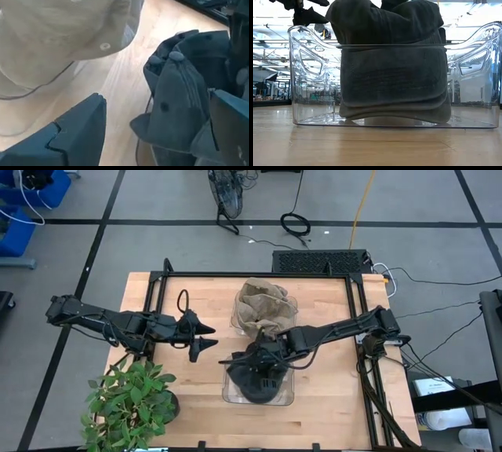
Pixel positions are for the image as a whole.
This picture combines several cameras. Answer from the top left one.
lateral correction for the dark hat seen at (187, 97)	right
